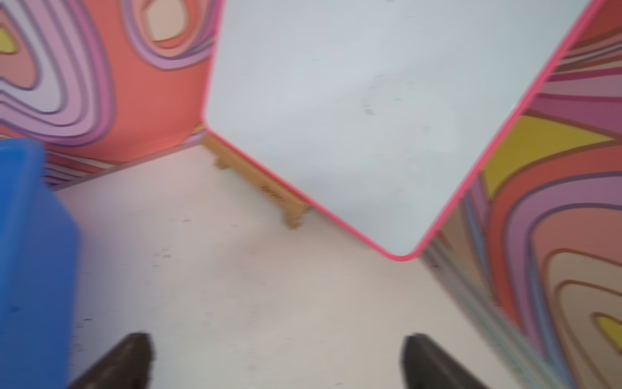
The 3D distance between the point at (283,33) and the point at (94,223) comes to 0.355 m.
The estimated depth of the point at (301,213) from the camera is 0.334 m.
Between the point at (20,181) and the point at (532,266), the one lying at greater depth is the point at (532,266).
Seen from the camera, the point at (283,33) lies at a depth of 0.305 m.
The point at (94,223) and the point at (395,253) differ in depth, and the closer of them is the point at (395,253).
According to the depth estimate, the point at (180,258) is 0.329 m from the camera.
